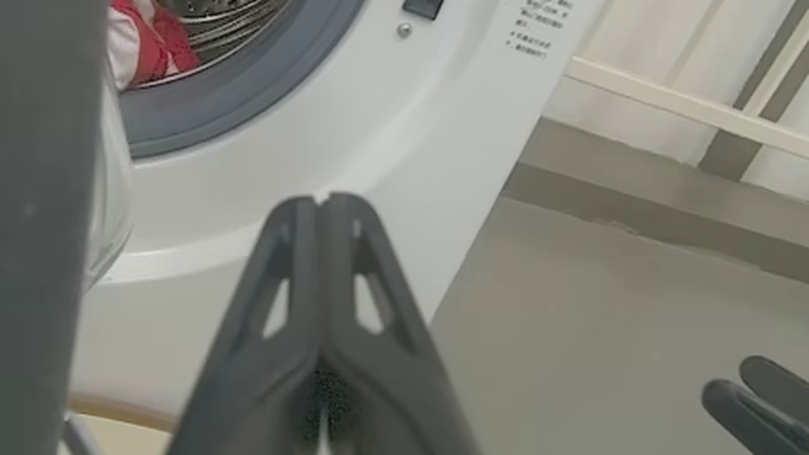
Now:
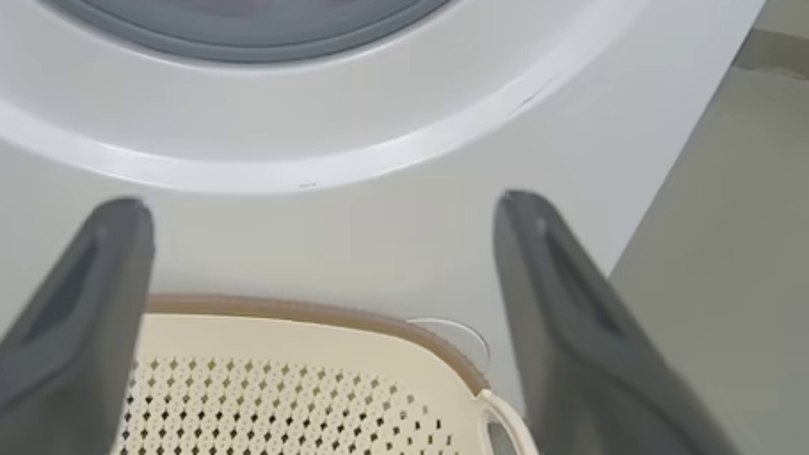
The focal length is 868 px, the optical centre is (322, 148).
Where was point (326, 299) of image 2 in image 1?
[117, 396]
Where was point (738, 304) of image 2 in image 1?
[545, 440]
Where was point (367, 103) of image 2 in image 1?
[167, 209]
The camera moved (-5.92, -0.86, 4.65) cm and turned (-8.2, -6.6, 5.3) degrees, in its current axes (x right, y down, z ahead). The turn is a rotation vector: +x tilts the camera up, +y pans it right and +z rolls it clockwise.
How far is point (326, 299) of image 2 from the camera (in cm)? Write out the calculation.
Match in image 1: (117, 396)
Lens distortion: small
Without the rotation = (117, 396) rotated by (8.2, 6.6, -5.3) degrees = (242, 275)
Parallax in x = 242 − 326 = -84 px
Pixels from centre = 242 − 322 = -80 px
Depth = (focal length × move right − pixels from centre × move ahead) / parallax = (868 × (-5.92) − (-80) × 4.65) / (-84) = (-5138.56 − (-372)) / (-84) = -4766.56 / (-84) = 56.7 cm
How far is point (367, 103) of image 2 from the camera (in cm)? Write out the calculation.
Match in image 1: (167, 209)
Lens distortion: small
Without the rotation = (167, 209) rotated by (8.2, 6.6, -5.3) degrees = (269, 94)
Parallax in x = 269 − 367 = -98 px
Pixels from centre = 269 − 322 = -53 px
Depth = (focal length × move right − pixels from centre × move ahead) / parallax = (868 × (-5.92) − (-53) × 4.65) / (-98) = (-5138.56 − (-246.45)) / (-98) = -4892.11 / (-98) = 49.9 cm
